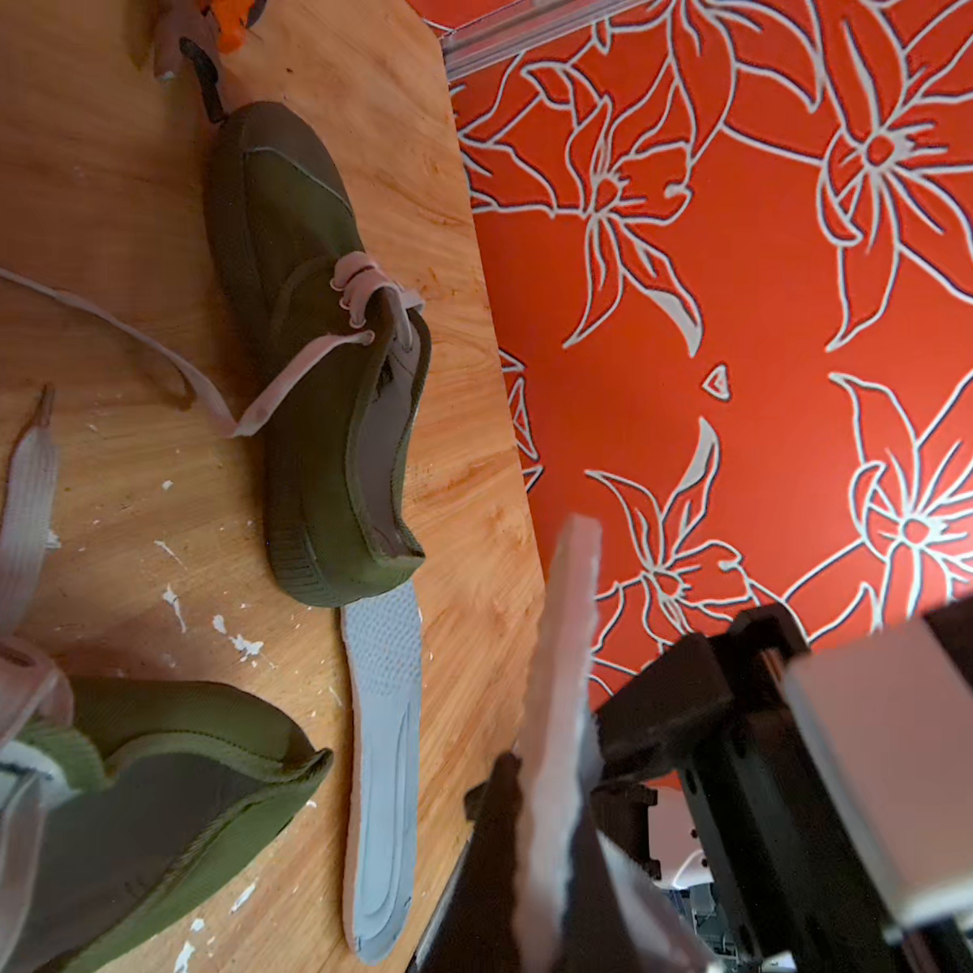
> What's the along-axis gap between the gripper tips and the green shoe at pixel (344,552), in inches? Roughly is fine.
6 inches ahead.
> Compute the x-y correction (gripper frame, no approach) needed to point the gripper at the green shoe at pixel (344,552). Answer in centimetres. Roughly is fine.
Shift 10 centimetres to the left and 7 centimetres down.
